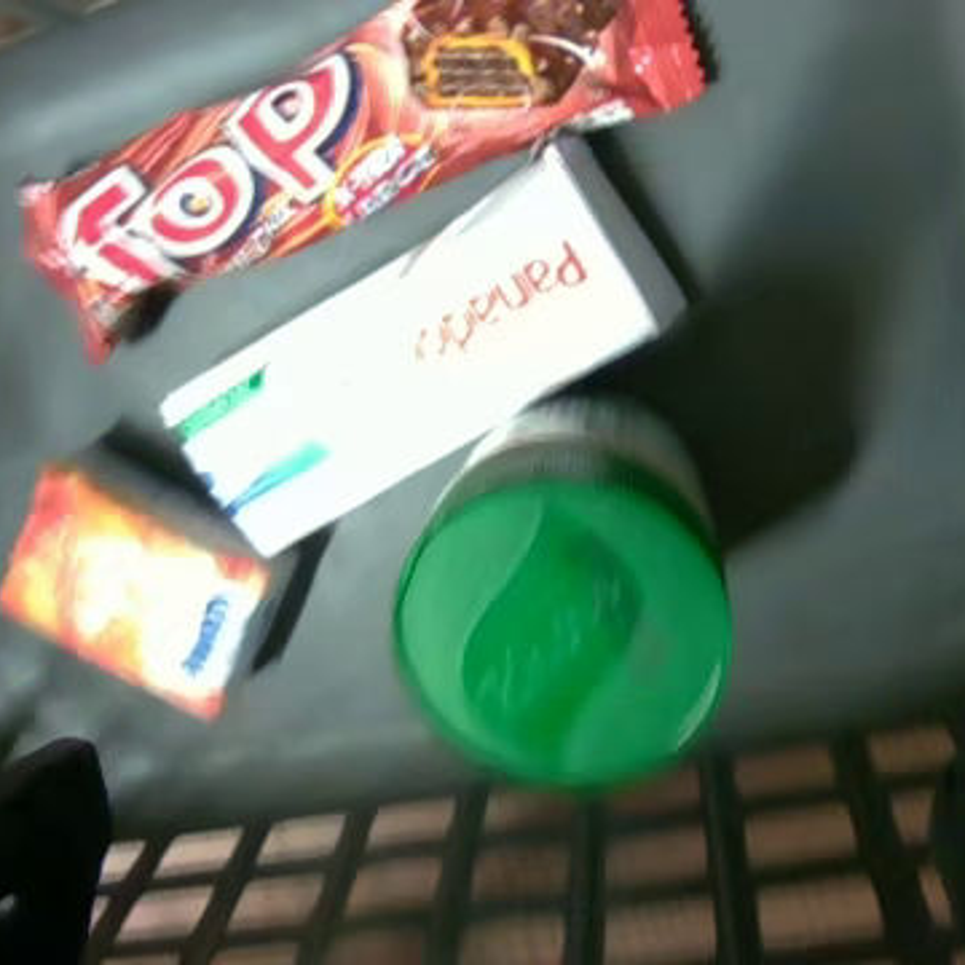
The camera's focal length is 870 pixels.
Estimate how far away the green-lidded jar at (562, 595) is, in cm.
16.5
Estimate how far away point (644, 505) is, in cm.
15.6
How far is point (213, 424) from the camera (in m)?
0.227
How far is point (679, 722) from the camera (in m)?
0.166
